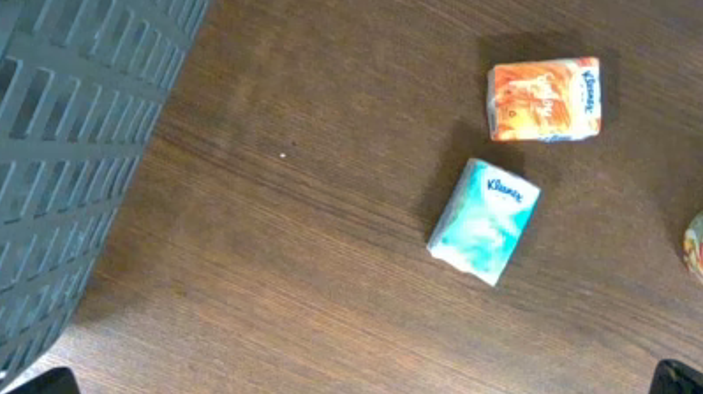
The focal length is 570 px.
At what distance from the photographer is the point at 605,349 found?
1.388 ft

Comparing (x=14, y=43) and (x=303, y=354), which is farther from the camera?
(x=303, y=354)

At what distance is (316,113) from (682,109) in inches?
10.76

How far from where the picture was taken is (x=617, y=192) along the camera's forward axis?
0.420 metres

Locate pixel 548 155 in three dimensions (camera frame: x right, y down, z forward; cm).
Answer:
(14.6, -3.1, 41.9)

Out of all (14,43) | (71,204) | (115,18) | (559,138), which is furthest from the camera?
(559,138)

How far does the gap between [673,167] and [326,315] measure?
0.925 feet

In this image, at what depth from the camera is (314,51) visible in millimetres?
417

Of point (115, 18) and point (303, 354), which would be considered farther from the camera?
point (303, 354)

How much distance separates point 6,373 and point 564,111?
38.2 cm

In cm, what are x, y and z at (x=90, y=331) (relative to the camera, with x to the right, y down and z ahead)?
(-19.1, 9.9, 42.5)

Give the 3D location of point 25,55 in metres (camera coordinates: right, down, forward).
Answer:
(-0.109, -0.048, 0.194)

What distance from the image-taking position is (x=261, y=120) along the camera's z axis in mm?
419

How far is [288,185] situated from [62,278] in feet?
0.517

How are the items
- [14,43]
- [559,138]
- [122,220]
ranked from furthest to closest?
[122,220] > [559,138] > [14,43]

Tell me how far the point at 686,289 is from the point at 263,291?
31.7cm

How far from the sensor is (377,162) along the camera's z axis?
1.377ft

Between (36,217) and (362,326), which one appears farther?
(362,326)

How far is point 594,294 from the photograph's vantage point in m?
0.422

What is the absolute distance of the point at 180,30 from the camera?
1.187 ft

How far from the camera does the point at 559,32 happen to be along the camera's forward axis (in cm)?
41.6

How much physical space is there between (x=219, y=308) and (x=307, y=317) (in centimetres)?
6.5

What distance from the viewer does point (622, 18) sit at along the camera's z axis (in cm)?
41.6
